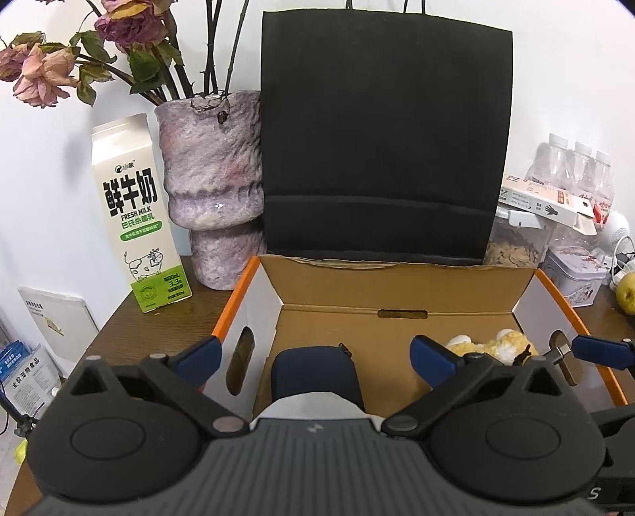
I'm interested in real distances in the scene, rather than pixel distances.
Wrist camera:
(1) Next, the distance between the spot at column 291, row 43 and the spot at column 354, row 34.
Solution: 0.059 m
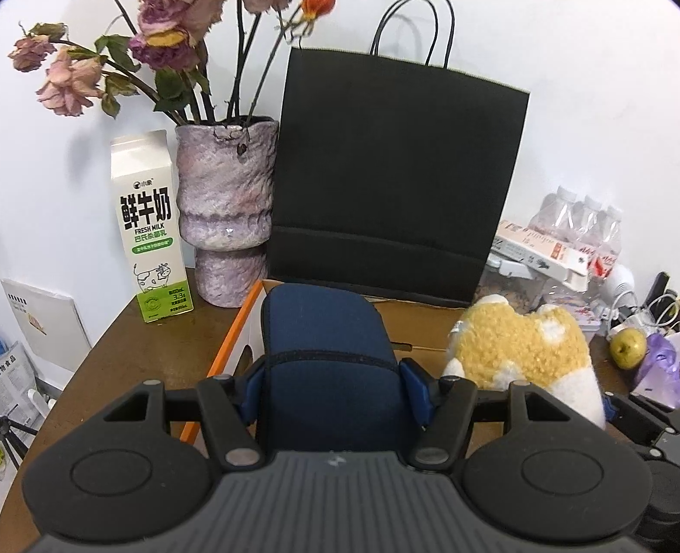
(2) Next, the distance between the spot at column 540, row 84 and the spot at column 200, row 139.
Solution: 0.450 m
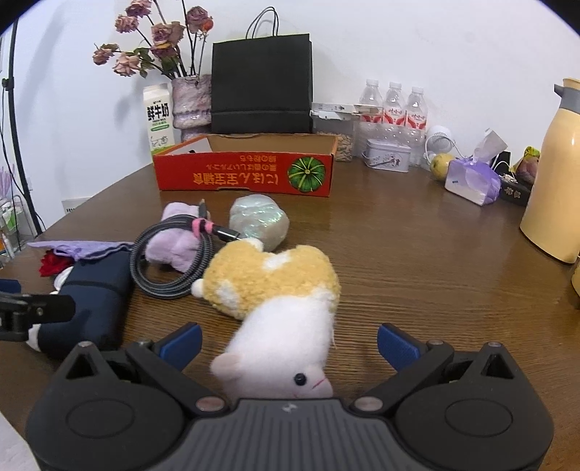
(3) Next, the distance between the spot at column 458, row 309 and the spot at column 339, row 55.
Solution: 0.680 m
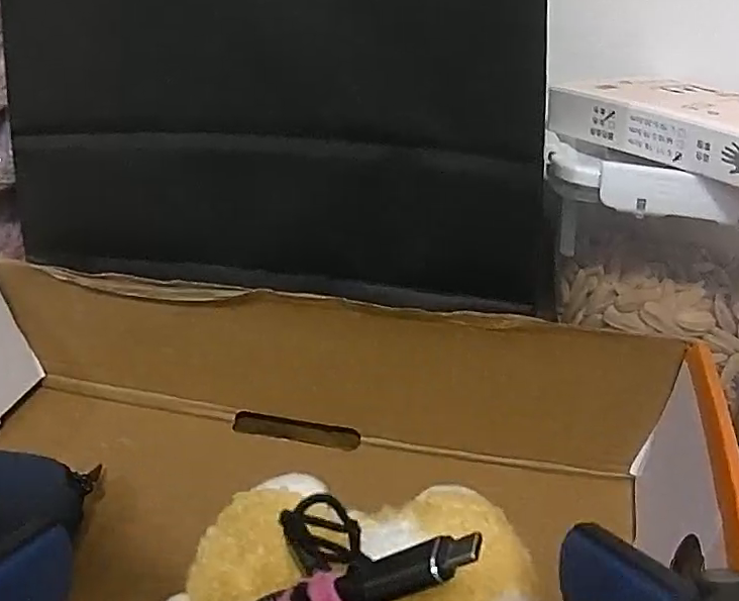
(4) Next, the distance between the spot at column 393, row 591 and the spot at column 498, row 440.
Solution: 0.168 m
